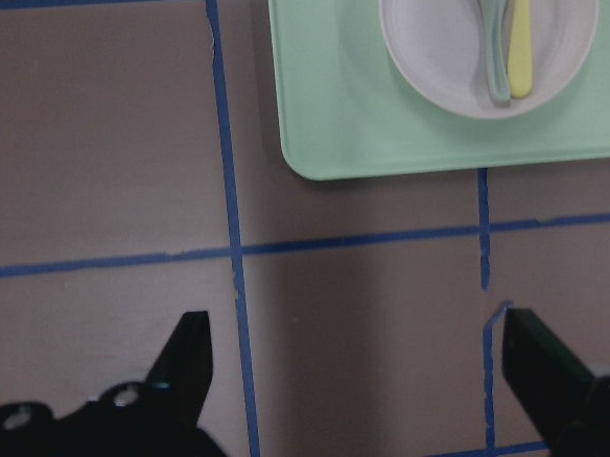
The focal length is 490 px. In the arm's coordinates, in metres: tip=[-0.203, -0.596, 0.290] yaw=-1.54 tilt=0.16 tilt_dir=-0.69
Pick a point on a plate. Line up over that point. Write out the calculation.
Plate: at (429, 7)
Going straight down, the gripper lands at: (306, 220)
Gap right in the picture: about 0.114 m
Gap up in the picture: about 0.190 m
Picture right, in the arm's axes = (cos(yaw), sin(yaw)) = (cos(-1.54), sin(-1.54)) = (0.031, -1.000)
Picture up, in the arm's axes = (-sin(yaw), cos(yaw)) = (1.000, 0.031)
Move = gap right * picture right + gap up * picture up = 0.114 * (0.031, -1.000) + 0.190 * (1.000, 0.031) = (0.194, -0.108) m
Target = tip + move = (-0.203, -0.596) + (0.194, -0.108) = (-0.009, -0.704) m
Length of the move = sqrt(0.194^2 + (-0.108)^2) = 0.222 m
Already lined up (within 0.02 m)? 0.222 >= 0.02, so no
